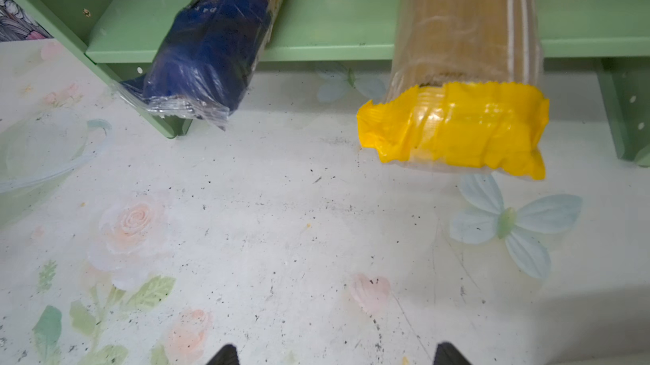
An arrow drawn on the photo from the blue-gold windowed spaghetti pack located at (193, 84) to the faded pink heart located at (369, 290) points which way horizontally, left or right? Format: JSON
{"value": "right"}
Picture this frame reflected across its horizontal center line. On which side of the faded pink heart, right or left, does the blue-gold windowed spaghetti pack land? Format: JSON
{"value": "left"}
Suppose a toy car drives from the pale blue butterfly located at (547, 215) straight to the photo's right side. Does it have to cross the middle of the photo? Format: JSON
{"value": "no"}
